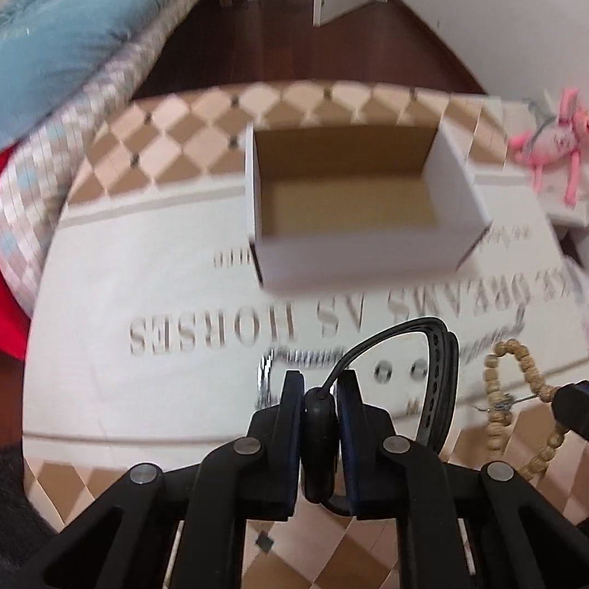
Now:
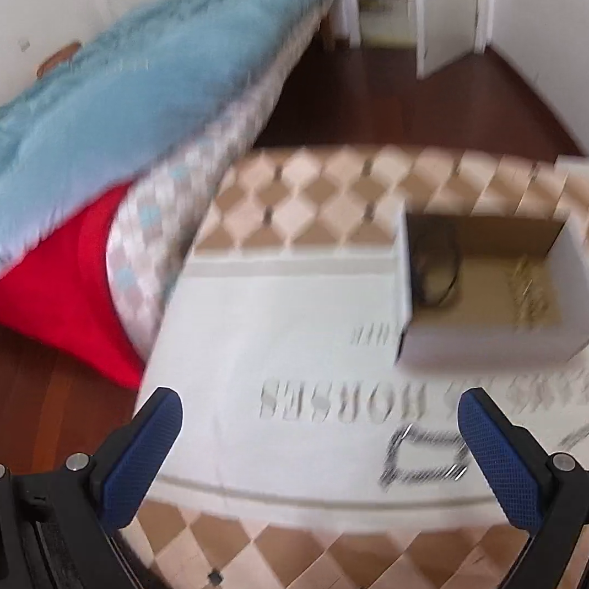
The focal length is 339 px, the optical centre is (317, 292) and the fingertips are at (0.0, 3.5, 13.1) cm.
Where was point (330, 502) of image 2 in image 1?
[208, 438]
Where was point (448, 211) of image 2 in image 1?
[306, 126]
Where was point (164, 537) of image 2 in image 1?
[67, 500]
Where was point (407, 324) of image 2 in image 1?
[255, 236]
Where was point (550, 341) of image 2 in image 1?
[426, 246]
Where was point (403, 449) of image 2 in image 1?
[274, 372]
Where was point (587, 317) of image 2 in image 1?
[466, 217]
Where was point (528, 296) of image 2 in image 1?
[400, 206]
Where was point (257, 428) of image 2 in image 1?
[130, 369]
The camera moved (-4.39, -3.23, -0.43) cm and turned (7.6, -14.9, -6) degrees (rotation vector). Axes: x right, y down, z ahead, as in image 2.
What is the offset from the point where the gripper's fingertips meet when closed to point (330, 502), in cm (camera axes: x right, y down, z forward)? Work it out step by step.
Same point in image 1: (208, 438)
Lens distortion: too large to triangulate
Depth ≈ 22.9 cm
Right of the camera ≈ 1.0 cm
Down from the camera ≈ 16.5 cm
Offset = (right, down, depth) − fingertips = (1.0, 16.5, 22.9) − (0.0, 3.5, 13.1) = (1.0, 13.0, 9.8) cm
If I closed now, would that point be between the fingertips? no
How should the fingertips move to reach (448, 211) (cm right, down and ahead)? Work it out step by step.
Same point in image 1: (306, 126)
Lens distortion: too large to triangulate
Depth ≈ 27.8 cm
Right of the camera ≈ 11.6 cm
Down from the camera ≈ -7.1 cm
Offset = (right, down, depth) − fingertips = (11.6, -7.1, 27.8) − (0.0, 3.5, 13.1) = (11.6, -10.6, 14.7) cm
If I closed now, would that point be between the fingertips? no
